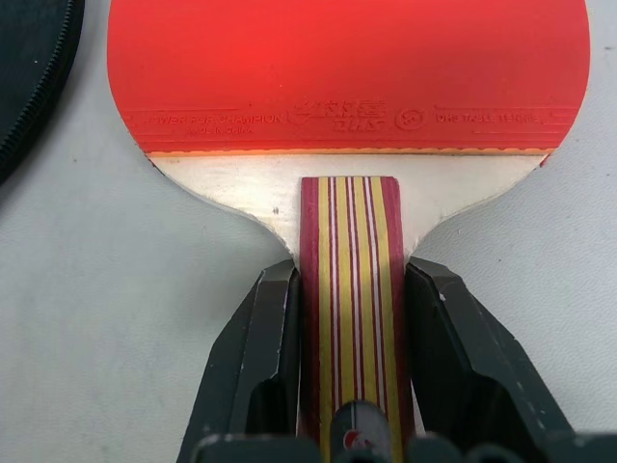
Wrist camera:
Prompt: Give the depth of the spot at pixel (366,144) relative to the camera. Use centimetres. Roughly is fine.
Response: 10 centimetres.

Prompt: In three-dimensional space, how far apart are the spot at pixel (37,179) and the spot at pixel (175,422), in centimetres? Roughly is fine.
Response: 9 centimetres.

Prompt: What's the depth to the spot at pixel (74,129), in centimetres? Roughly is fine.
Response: 12 centimetres.

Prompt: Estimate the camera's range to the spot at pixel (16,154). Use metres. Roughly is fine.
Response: 0.12 metres.

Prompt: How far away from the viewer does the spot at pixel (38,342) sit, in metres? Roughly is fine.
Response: 0.11 metres.

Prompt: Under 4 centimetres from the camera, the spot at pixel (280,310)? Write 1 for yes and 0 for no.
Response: 0

